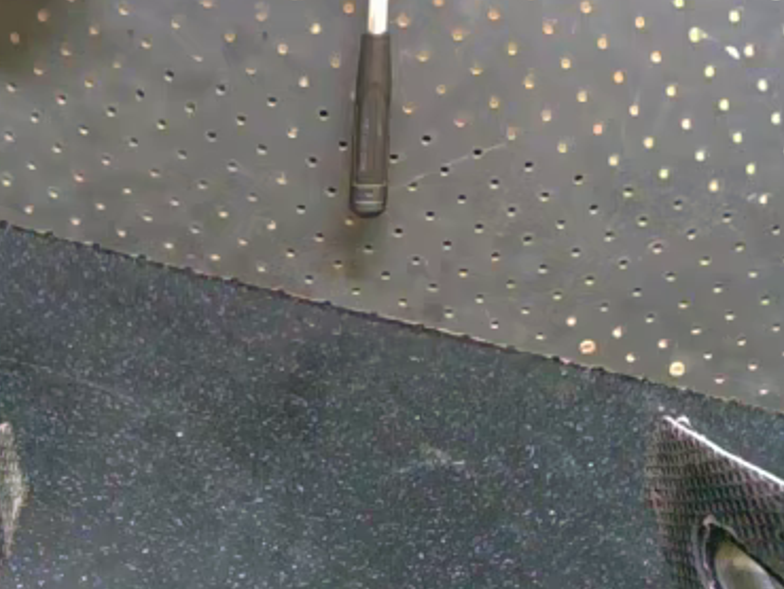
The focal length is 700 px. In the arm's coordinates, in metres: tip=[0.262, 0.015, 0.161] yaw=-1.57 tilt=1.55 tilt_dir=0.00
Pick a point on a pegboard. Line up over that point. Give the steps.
Pegboard: pixel (704, 128)
Where the gripper would land: below the image
Gap right in the image ≈ 0.177 m
Gap up in the image ≈ 0.237 m
Image right, in the arm's axes = (cos(yaw), sin(yaw)) = (cos(-1.57), sin(-1.57)) = (0.001, -1.000)
Image up, in the arm's axes = (-sin(yaw), cos(yaw)) = (1.000, 0.001)
Move = gap right * image right + gap up * image up = 0.177 * (0.001, -1.000) + 0.237 * (1.000, 0.001) = (0.237, -0.177) m
Target = tip + move = (0.262, 0.015) + (0.237, -0.177) = (0.499, -0.162) m
Length of the move = sqrt(0.237^2 + (-0.177)^2) = 0.296 m
Lined up before moving (within 0.02 m)? 0.296 >= 0.02, so no
